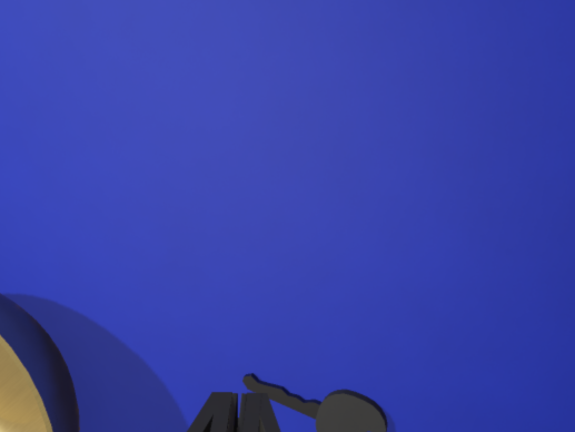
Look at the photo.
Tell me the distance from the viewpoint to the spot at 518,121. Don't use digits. twenty centimetres
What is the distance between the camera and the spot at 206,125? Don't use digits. twenty-four centimetres
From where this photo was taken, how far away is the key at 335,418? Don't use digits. twenty-four centimetres
